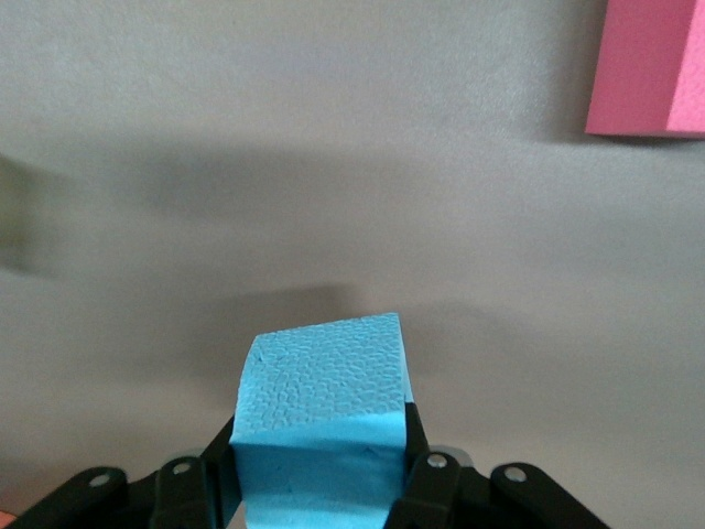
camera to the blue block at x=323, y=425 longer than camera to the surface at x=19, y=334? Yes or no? No
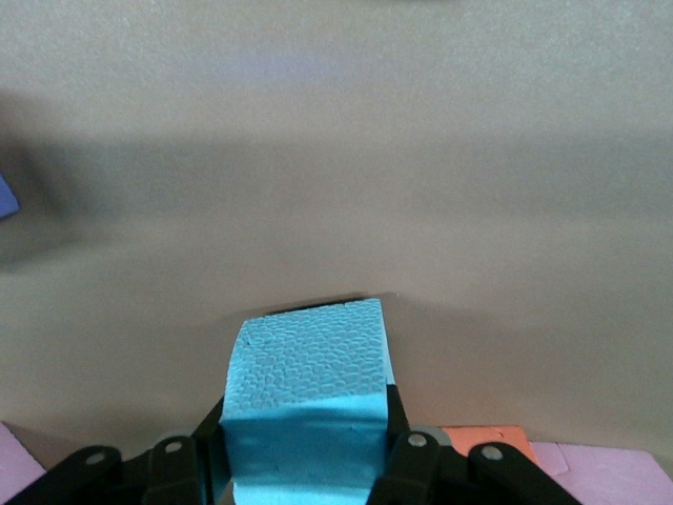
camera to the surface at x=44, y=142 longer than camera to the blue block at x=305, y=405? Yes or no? Yes
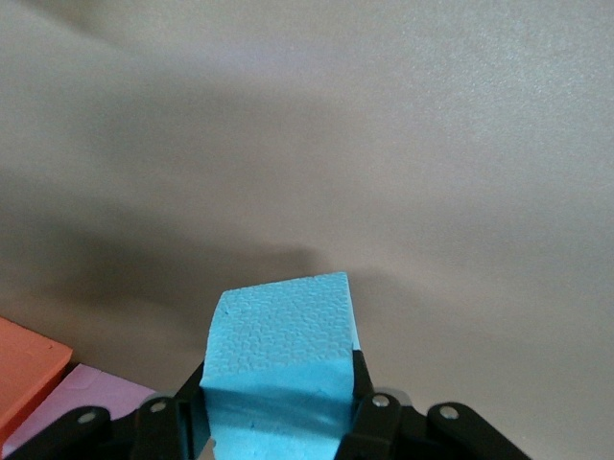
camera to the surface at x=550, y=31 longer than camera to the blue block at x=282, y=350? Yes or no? Yes
